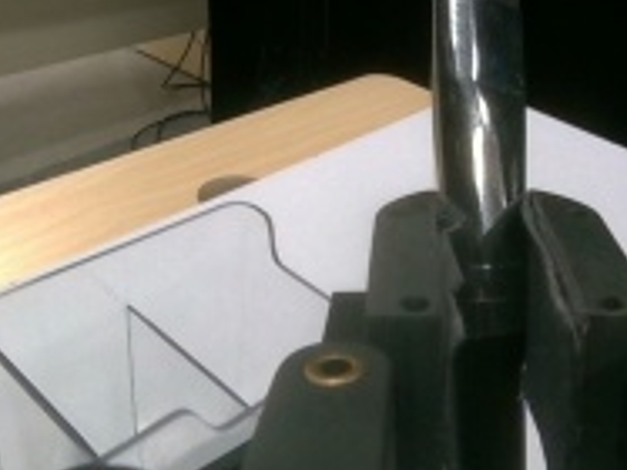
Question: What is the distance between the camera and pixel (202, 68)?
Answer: 2.04 m

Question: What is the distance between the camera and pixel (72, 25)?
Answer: 1.56 m

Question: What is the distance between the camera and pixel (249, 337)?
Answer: 0.24 m

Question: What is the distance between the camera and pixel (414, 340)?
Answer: 0.07 m

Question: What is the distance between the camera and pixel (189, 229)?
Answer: 0.22 m

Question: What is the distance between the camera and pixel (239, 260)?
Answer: 0.23 m

